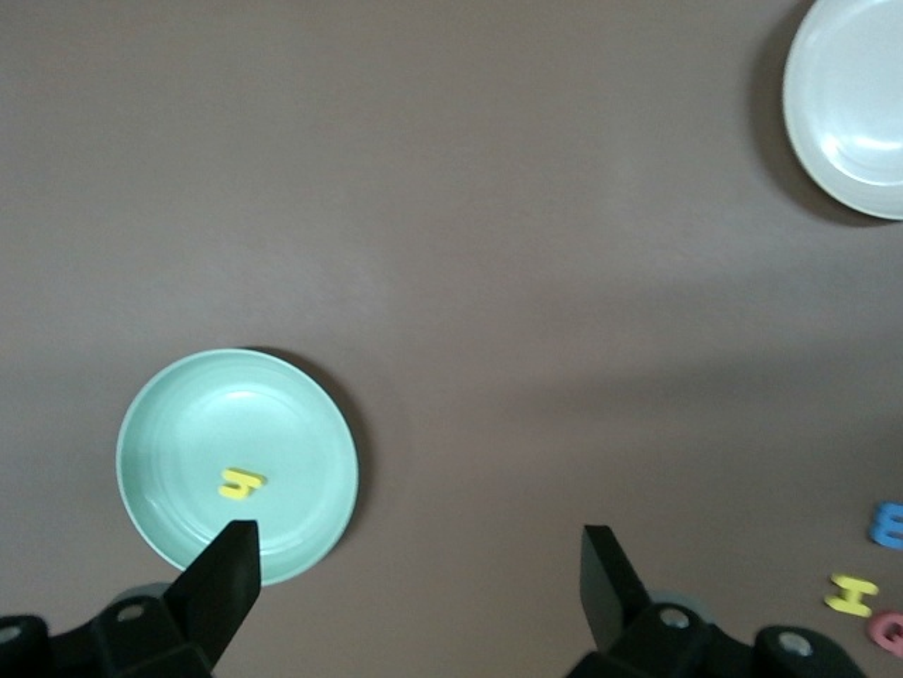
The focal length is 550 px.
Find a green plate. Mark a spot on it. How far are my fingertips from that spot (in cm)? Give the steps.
Where the fingertips would meet: pixel (421, 551), depth ≈ 16.4 cm
Green plate: pixel (240, 410), depth ≈ 46.0 cm
Forward = object depth - fingertip depth = 46.0 - 16.4 = 29.6 cm
Right of the fingertips ≈ -17.1 cm
Down from the fingertips ≈ -0.7 cm
Distance = sqrt(forward^2 + right^2 + down^2) = sqrt(29.6^2 + (-17.1)^2 + (-0.7)^2) = 34.2 cm
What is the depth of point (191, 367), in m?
0.445
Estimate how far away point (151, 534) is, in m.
0.453
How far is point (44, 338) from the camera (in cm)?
46.4
